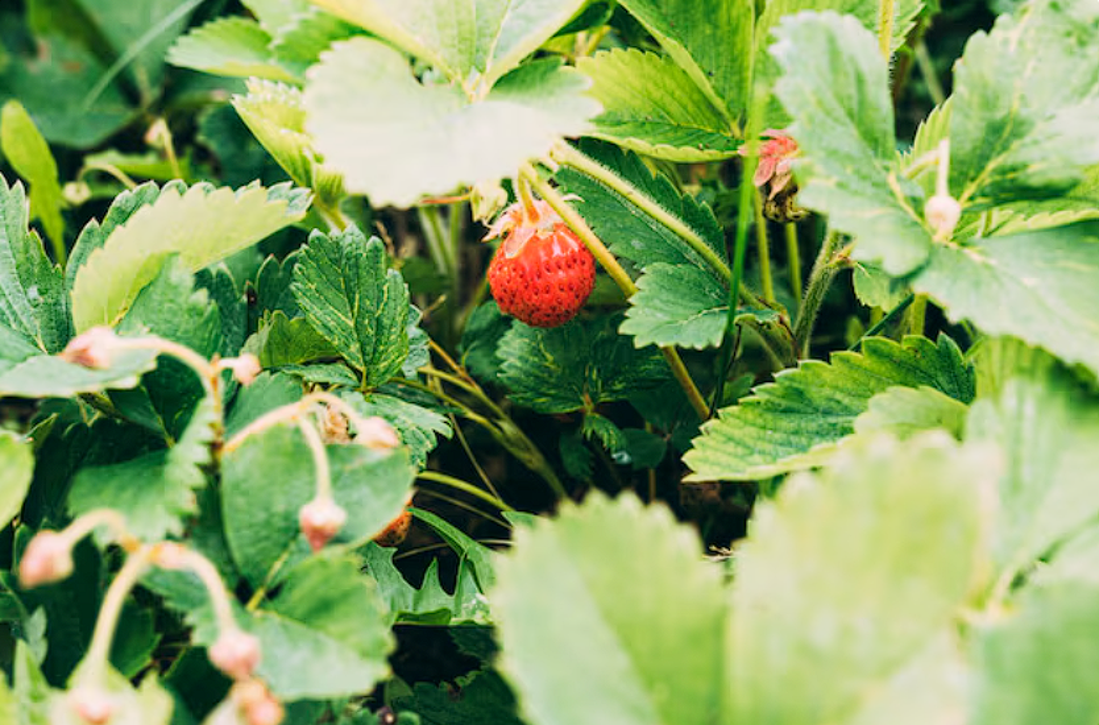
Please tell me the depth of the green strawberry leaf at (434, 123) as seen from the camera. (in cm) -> 21.9 centimetres.
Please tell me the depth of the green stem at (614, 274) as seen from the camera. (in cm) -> 26.6 centimetres.
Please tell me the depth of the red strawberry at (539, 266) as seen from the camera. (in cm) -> 26.8 centimetres.
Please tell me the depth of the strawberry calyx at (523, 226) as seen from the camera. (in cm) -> 27.3 centimetres.
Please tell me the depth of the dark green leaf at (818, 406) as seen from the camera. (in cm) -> 24.2 centimetres.
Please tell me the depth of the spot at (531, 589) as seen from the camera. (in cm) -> 18.2 centimetres.
